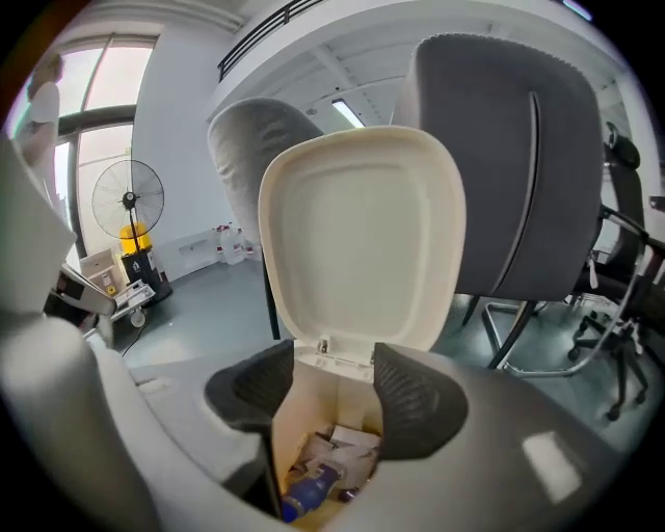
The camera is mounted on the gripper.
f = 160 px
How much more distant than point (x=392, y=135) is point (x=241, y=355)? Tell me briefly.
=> Looks like 536mm.
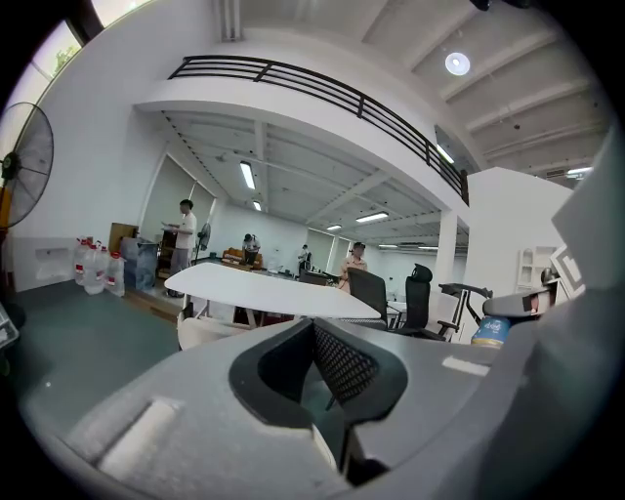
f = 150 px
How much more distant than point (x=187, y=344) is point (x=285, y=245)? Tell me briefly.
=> Looks like 5156mm.
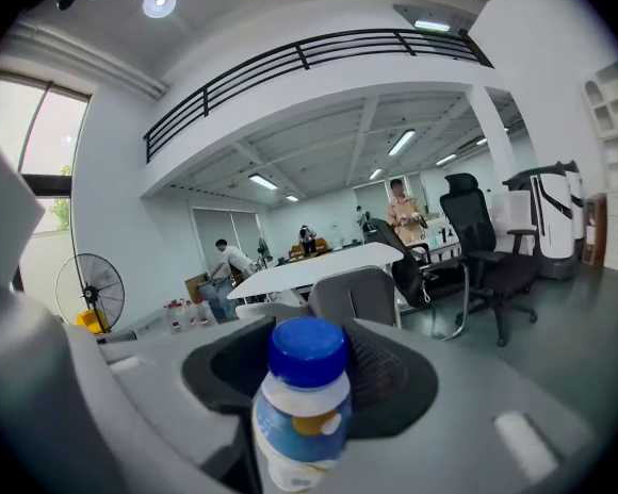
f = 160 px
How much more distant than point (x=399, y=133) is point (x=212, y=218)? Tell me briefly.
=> Looks like 1047mm.
